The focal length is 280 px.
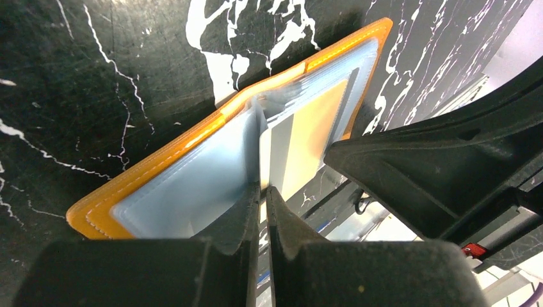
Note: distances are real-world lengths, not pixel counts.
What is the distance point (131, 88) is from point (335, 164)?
0.454ft

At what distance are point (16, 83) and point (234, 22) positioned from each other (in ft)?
0.193

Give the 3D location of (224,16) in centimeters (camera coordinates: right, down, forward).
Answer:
(-1.3, -4.3, 8.4)

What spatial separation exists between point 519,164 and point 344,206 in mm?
268

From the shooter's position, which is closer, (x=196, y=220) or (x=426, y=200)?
(x=196, y=220)

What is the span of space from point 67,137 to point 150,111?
2.4 centimetres

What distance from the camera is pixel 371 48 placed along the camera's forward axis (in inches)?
5.24

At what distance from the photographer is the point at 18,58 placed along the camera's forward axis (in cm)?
5.8

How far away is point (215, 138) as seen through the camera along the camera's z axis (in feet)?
0.338

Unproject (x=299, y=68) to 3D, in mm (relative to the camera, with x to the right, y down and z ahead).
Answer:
(14, -37, 117)

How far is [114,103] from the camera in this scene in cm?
7.8

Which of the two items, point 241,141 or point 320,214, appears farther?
point 320,214

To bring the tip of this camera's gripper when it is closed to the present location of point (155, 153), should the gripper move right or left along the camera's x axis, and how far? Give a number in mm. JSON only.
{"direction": "left", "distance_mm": 36}

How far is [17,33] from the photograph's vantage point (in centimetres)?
5.6

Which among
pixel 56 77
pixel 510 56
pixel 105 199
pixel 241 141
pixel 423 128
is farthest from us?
pixel 510 56

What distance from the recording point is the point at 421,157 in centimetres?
15.1

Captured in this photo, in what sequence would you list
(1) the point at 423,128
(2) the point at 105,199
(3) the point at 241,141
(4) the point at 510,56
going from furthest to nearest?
(4) the point at 510,56 > (1) the point at 423,128 > (3) the point at 241,141 > (2) the point at 105,199

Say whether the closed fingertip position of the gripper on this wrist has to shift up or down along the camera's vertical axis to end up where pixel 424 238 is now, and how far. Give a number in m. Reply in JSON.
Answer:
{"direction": "down", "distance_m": 0.030}

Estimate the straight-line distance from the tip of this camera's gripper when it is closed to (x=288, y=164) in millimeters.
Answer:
21

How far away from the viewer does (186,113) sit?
98mm

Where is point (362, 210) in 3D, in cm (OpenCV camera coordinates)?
(14.3, 8.1, 41.2)

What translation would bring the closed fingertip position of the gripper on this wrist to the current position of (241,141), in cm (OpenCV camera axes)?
(-0.8, -2.4, -3.5)

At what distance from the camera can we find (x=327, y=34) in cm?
12.4

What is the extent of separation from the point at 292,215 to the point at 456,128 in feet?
0.332

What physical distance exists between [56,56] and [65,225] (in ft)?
0.191

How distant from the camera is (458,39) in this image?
0.868ft

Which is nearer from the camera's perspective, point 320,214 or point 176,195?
point 176,195
